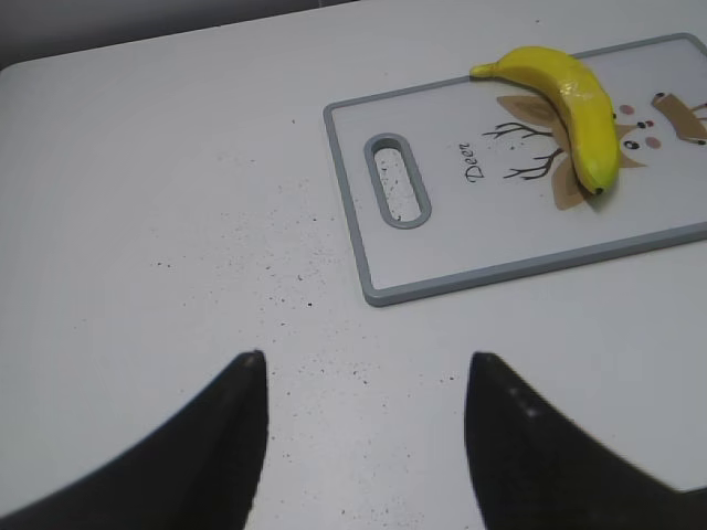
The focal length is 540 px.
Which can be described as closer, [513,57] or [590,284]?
[590,284]

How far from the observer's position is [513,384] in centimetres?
10.0

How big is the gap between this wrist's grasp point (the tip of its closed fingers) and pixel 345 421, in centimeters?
22.7

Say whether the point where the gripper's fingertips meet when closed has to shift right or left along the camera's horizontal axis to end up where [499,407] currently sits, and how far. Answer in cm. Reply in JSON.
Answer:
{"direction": "right", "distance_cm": 2.3}

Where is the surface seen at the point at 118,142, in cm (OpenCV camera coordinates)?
(-22.2, -9.9, 51.0)

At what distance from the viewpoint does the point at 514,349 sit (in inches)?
13.82

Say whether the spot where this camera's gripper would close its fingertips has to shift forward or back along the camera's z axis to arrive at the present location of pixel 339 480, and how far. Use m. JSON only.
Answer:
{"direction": "forward", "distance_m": 0.195}

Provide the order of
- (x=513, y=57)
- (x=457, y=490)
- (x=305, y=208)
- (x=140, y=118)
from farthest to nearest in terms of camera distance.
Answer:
1. (x=140, y=118)
2. (x=513, y=57)
3. (x=305, y=208)
4. (x=457, y=490)

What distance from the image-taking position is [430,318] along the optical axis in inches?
14.56

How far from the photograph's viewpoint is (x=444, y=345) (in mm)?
357

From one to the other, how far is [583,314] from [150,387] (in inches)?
11.44

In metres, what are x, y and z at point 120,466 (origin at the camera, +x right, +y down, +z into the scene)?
(-0.032, 0.030, 0.075)

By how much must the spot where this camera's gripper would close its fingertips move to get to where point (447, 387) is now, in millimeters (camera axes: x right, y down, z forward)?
(55, 54, 221)

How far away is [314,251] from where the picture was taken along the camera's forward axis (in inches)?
16.28

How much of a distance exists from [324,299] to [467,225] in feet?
0.398

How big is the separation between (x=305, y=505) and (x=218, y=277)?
0.175 m

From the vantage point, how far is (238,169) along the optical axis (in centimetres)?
47.4

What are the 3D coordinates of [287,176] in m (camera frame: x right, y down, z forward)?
(-0.059, -0.063, 0.464)

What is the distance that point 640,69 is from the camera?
0.488m

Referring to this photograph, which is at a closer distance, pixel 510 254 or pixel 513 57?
pixel 510 254

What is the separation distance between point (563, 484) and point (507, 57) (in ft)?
1.551

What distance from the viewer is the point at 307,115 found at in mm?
507

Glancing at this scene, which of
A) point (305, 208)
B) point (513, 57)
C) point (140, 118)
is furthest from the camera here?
point (140, 118)

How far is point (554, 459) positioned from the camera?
7.7 cm

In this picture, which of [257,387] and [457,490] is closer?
[257,387]

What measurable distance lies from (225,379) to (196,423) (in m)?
0.015

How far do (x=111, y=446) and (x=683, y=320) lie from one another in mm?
371
